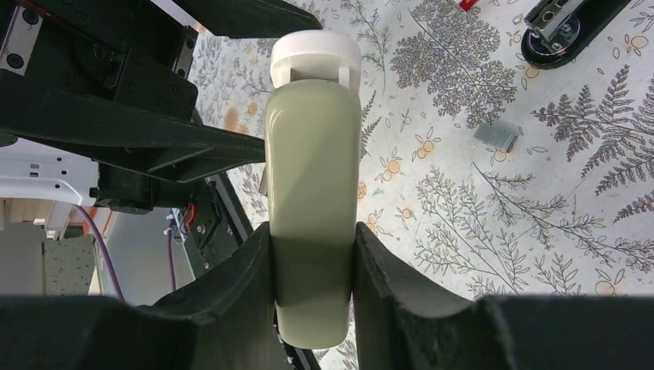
Which object lies further away from the lens, the surface at 56,166 or the surface at 404,94?
Answer:
the surface at 56,166
Which of the surface at 402,181 and the surface at 302,202 is at the front, depth-wise?
Answer:
the surface at 302,202
Can you tell how far the surface at 476,106 is from the camera?
Answer:
28.2 cm
